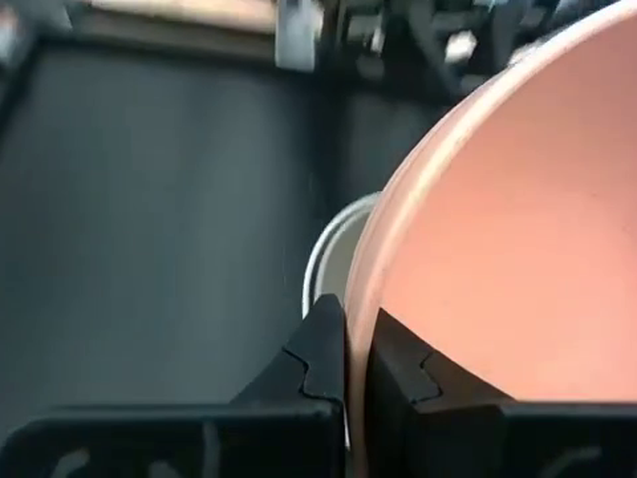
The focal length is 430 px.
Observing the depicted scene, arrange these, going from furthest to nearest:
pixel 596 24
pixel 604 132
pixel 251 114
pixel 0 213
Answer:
pixel 251 114
pixel 0 213
pixel 604 132
pixel 596 24

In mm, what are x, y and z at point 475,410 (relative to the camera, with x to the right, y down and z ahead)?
(15, 17, 42)

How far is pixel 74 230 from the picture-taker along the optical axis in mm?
381

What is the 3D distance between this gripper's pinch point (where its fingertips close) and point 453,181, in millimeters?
44

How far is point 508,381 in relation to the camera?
13.0 cm

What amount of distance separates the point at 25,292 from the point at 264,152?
26.5cm

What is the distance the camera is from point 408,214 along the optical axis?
0.268 ft

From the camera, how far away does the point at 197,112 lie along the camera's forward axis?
48.8 cm

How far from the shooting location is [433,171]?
0.082 metres

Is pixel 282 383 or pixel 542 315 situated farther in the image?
pixel 542 315

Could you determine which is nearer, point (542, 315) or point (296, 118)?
point (542, 315)

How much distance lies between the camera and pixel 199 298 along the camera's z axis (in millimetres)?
371

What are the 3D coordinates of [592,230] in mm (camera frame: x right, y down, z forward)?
(83, -3, 131)

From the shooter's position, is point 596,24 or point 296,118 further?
point 296,118

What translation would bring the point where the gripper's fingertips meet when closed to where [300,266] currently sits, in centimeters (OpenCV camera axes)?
(-2.4, 0.6, 29.8)

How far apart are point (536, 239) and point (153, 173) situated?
38.8 cm

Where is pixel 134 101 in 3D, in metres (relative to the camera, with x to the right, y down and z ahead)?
(-0.208, -0.155, 0.479)

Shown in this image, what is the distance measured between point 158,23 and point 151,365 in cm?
43.8

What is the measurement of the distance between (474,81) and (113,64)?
0.408 m

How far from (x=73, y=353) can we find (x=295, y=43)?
45.4cm

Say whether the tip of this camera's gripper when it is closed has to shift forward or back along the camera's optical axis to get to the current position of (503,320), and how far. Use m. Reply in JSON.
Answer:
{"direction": "forward", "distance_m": 0.019}

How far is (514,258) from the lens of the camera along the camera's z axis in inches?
4.97

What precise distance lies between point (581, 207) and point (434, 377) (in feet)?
0.299

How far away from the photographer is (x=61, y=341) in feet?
1.079

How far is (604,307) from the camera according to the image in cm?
13.8

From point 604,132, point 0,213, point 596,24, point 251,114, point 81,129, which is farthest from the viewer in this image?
point 251,114

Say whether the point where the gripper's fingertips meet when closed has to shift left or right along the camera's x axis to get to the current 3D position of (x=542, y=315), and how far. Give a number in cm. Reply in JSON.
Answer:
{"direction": "right", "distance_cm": 6.2}
